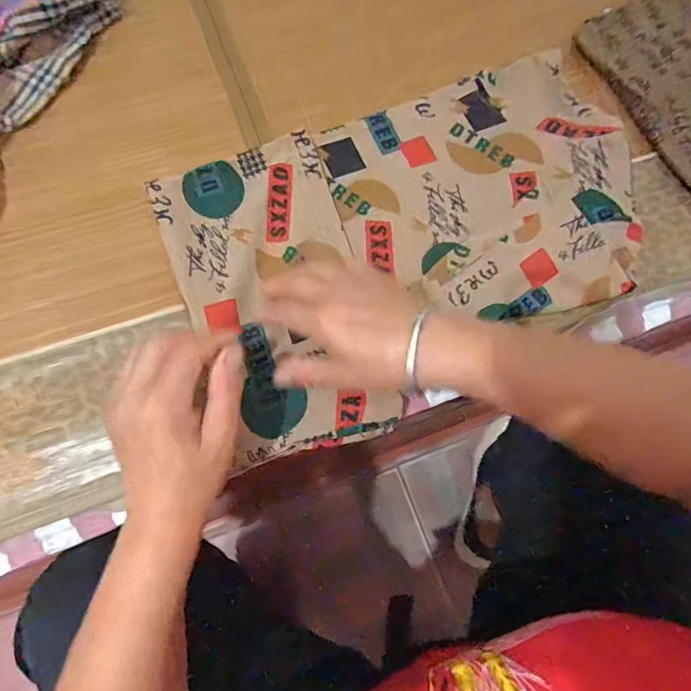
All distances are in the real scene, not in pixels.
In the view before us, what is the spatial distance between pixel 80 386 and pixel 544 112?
480 mm

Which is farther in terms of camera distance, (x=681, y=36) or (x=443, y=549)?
(x=443, y=549)

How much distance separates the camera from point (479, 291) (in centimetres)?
39.4

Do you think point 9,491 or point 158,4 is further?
point 158,4

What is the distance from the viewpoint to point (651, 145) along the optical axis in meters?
0.458

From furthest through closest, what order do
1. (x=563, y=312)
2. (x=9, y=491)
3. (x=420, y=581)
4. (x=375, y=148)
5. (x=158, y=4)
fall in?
(x=420, y=581)
(x=158, y=4)
(x=375, y=148)
(x=563, y=312)
(x=9, y=491)

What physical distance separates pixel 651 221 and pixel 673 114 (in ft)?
0.352

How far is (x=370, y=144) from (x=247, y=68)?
0.153 meters

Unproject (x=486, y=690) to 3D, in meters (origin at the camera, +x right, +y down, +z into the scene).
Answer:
(0.075, 0.182, 0.252)

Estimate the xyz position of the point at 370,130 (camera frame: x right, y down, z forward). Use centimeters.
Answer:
(2.3, -20.2, 44.7)

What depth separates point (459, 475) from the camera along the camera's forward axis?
2.639ft

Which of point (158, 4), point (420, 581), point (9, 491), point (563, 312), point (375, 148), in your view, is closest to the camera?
point (9, 491)

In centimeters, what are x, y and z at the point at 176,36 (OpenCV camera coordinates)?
(-17.1, -31.3, 48.2)

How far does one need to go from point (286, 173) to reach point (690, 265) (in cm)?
36.9

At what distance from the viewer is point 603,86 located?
47.0 cm

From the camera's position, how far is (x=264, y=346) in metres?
0.384

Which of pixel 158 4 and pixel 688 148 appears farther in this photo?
pixel 158 4

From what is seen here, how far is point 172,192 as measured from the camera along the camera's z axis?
410 mm

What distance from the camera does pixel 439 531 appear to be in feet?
2.567

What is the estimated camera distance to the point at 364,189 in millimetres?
433

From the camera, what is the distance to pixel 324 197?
16.75 inches

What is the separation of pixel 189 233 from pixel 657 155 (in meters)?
0.444

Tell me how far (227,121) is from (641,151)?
0.402 meters
